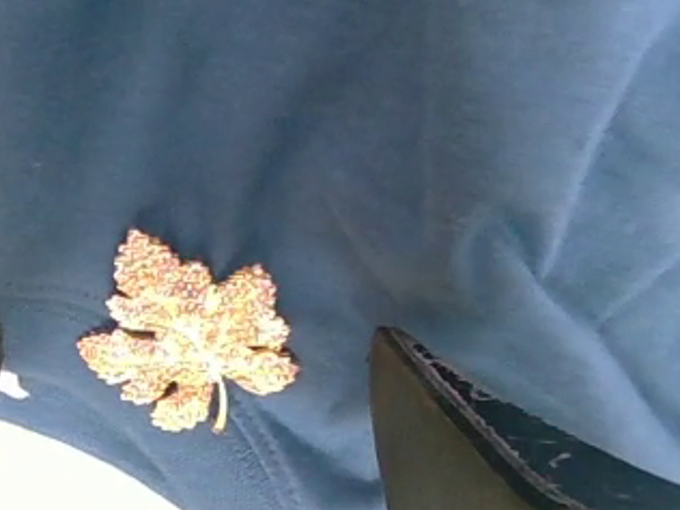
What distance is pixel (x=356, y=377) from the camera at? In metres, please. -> 0.163
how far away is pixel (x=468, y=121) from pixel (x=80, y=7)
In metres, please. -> 0.062
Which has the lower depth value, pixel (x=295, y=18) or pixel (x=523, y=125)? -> pixel (x=523, y=125)
